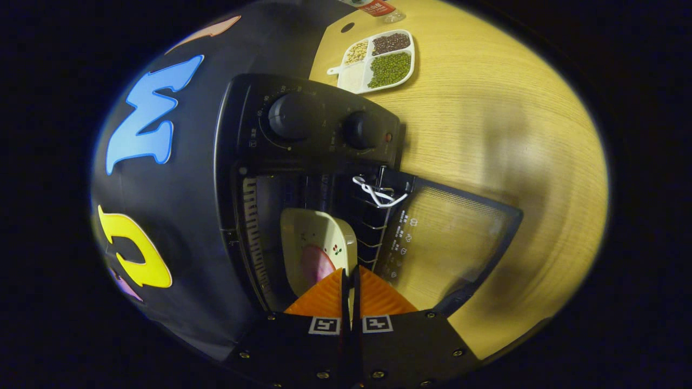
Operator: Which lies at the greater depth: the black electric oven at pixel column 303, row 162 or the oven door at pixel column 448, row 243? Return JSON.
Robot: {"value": "oven door"}
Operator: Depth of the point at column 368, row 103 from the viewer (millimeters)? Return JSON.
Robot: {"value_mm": 140}
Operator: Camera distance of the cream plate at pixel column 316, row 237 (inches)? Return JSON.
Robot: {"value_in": 6.9}
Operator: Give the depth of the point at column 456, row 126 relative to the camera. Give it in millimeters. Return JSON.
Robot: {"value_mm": 142}
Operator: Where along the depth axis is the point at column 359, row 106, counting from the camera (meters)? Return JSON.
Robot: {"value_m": 0.134}
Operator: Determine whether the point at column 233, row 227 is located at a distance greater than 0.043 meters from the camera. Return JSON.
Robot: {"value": true}
